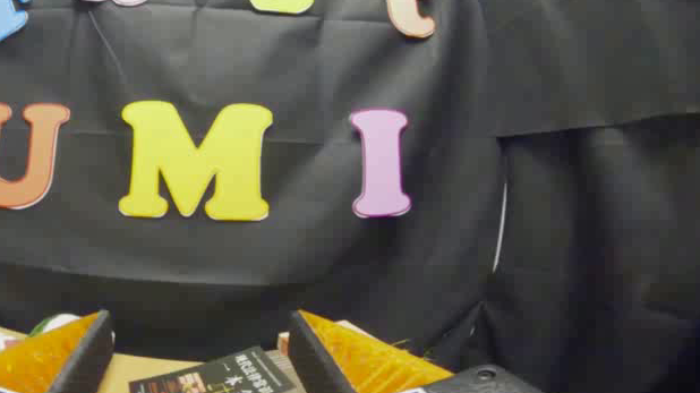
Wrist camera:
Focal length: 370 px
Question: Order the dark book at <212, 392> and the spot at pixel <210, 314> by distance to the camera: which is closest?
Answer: The dark book at <212, 392> sits closer.

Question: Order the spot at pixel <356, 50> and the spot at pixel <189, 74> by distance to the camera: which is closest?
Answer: The spot at pixel <189, 74> sits closer.

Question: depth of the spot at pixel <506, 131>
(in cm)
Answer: Approximately 101.1 centimeters.

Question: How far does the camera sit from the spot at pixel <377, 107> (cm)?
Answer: 92.5 centimeters from the camera.

